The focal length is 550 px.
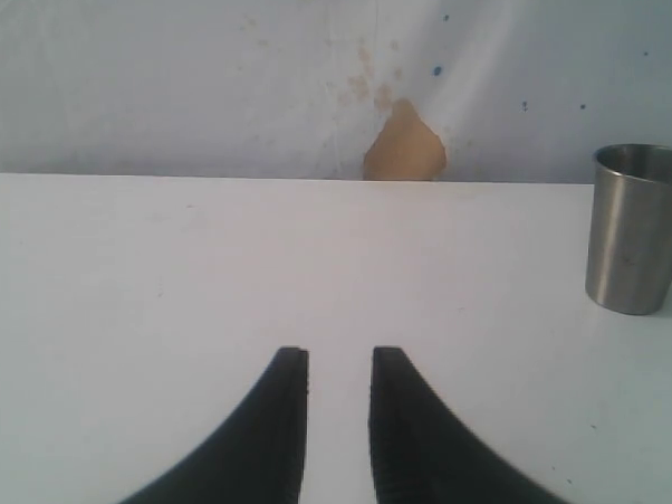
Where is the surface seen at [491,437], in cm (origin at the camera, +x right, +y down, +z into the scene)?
(9.5, 11.3, 34.6)

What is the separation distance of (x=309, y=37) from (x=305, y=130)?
120mm

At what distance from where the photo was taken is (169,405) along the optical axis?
373 millimetres

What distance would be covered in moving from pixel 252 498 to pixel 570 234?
57.3cm

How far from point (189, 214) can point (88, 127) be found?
0.233 metres

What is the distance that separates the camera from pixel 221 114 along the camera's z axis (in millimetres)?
724

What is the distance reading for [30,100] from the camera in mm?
730

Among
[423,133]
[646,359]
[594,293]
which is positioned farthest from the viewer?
[423,133]

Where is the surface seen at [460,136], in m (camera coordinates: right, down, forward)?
(0.164, -0.151, 0.720)

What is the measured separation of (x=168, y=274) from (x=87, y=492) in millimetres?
238

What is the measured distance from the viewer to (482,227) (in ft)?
1.952

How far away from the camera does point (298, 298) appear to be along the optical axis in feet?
1.582

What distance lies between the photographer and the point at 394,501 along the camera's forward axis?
0.090 metres

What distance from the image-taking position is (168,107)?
0.724 metres

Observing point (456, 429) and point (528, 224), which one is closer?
point (456, 429)

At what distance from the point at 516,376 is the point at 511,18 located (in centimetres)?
43.8

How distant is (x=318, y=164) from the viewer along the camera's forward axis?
756 mm

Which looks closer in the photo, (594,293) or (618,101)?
(594,293)

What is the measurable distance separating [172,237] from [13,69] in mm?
348

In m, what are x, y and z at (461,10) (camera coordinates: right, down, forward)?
(0.145, -0.280, 0.633)

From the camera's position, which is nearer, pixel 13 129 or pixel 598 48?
pixel 598 48

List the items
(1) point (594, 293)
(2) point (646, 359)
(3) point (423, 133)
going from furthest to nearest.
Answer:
(3) point (423, 133)
(1) point (594, 293)
(2) point (646, 359)

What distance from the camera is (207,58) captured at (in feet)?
2.242
